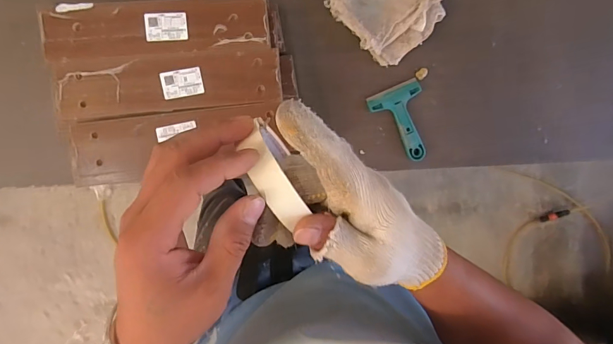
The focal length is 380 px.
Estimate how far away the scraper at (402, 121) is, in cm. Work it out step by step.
Edge pixels: (416, 75), (416, 161)
Real size ≈ 16.2 cm
Size in pixels = 161 − 75 = 86 px
Depth = focal length × real size ÷ size in pixels = 380 × 16.2 ÷ 86 = 71.6 cm
